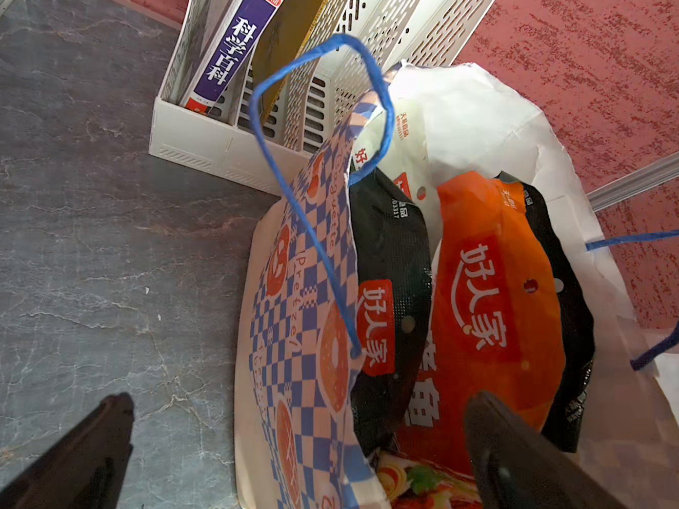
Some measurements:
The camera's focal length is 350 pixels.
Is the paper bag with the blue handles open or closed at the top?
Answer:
The paper bag is open at the top.
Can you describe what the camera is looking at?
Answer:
A paper bag with blue cord handles and a checked pattern stands open, holding several packets, including orange and black ones. Next to it is a white plastic basket with slotted sides holding a purple-spined book. The surface on the left is dark grey with a marbled look, and there is a mottled reddish surface at the top right.
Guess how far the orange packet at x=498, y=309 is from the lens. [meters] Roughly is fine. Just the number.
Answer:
0.22
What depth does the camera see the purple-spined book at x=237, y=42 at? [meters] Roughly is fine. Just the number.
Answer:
0.33
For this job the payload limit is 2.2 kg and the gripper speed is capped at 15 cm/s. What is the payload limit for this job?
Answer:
2.2 kg
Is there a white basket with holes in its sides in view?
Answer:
Yes, near the top.
